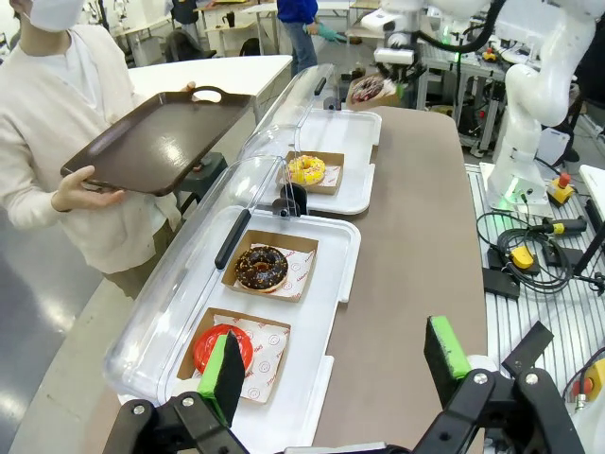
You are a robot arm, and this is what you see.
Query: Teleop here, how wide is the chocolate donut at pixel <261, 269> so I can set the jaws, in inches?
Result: ~3.7 inches
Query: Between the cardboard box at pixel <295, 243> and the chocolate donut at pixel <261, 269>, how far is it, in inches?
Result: ~3.4 inches
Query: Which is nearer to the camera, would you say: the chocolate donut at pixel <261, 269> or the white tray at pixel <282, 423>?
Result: the white tray
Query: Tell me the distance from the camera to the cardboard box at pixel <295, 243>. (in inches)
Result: ~25.1 inches
